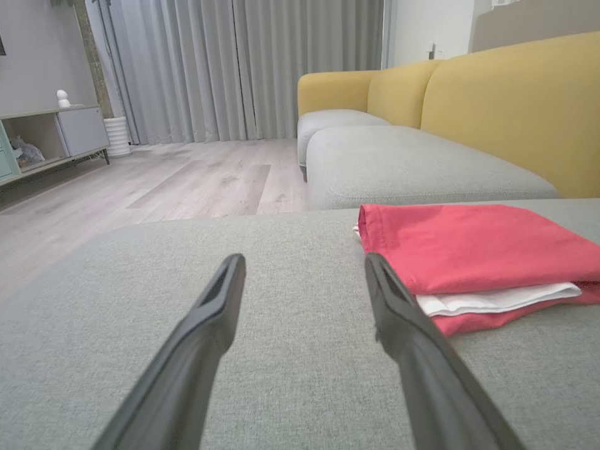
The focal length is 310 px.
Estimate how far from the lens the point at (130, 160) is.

2825 millimeters

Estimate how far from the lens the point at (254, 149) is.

3017 millimeters

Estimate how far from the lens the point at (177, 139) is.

3631 millimeters

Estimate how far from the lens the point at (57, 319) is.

274 millimeters

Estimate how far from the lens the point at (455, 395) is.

57 millimeters

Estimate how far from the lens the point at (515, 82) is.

889 millimeters

